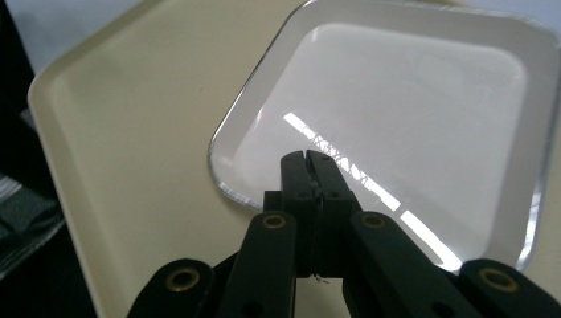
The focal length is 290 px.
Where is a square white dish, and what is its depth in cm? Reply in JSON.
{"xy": [404, 88], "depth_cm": 17.1}
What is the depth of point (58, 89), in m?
0.244
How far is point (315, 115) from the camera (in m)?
0.178
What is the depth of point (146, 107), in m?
0.215
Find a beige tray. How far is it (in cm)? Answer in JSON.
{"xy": [131, 100], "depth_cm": 22.2}
